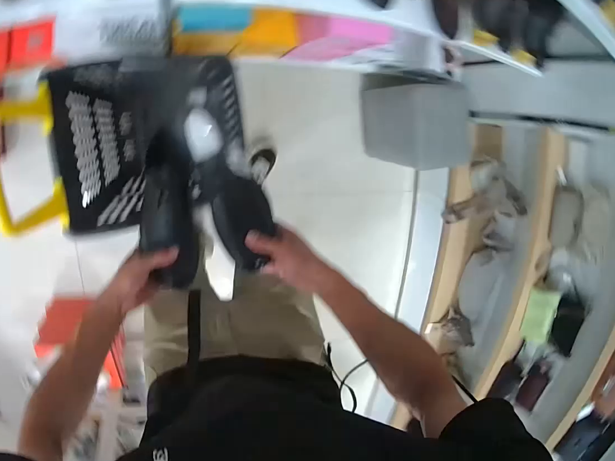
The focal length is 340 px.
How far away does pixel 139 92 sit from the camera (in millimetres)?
1002

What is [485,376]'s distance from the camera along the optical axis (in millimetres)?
1199

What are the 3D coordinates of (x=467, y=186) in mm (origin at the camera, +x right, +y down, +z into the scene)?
(714, -172, 1370)

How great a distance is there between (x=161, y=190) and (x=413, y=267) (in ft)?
4.721

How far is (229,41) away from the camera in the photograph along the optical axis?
83.4 centimetres

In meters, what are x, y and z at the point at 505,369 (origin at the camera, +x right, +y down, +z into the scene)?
(0.906, 0.603, 1.224)

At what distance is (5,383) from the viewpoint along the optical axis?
105.0cm

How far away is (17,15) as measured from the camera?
553 mm

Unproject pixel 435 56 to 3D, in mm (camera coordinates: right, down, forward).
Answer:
(538, -645, 1141)

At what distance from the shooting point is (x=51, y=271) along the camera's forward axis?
1106 millimetres

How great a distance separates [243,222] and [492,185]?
4.211ft

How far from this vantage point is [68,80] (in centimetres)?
55.4

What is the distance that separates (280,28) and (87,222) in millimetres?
804

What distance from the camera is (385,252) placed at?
1726 millimetres

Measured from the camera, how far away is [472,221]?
142.0cm
